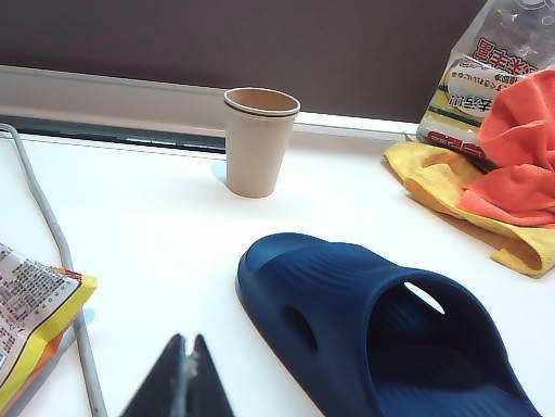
How much more must the gripper move forward for its fingers to be level with the blue slipper near (358, 327)?
115 mm

Give me the side offset to the blue slipper near (358, 327), measured from the fingertips.
right: 74 mm

